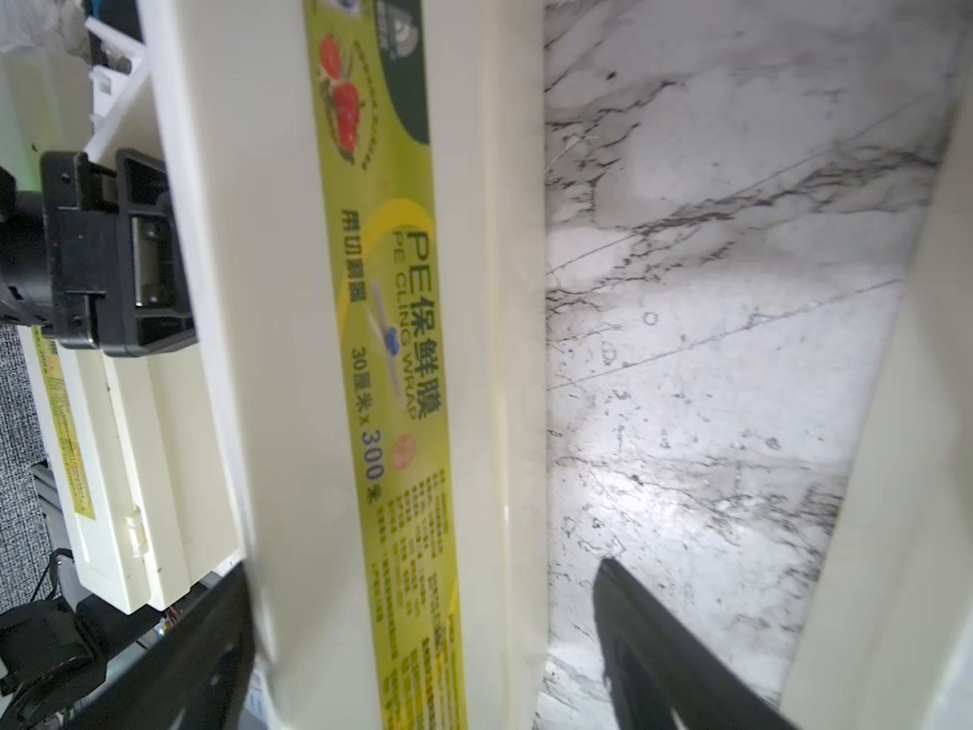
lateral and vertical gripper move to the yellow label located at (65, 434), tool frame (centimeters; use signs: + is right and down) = [-24.9, 7.7]
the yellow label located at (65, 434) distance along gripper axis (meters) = 0.158
